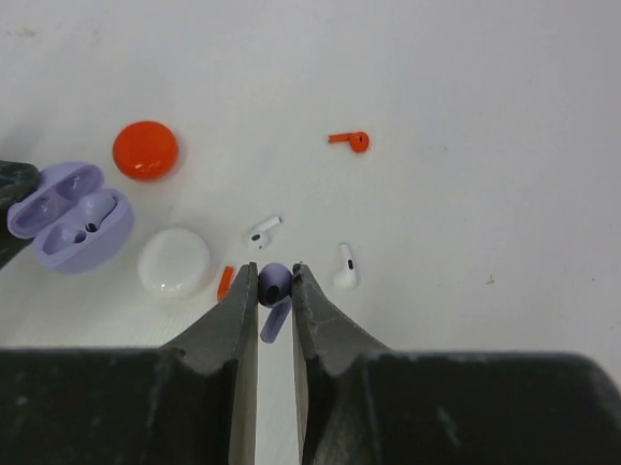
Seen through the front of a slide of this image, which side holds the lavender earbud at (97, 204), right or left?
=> left
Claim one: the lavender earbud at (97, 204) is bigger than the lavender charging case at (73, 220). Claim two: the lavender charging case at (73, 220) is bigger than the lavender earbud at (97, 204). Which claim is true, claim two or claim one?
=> claim two
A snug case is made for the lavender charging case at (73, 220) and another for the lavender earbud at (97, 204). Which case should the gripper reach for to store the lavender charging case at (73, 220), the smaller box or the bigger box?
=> the bigger box
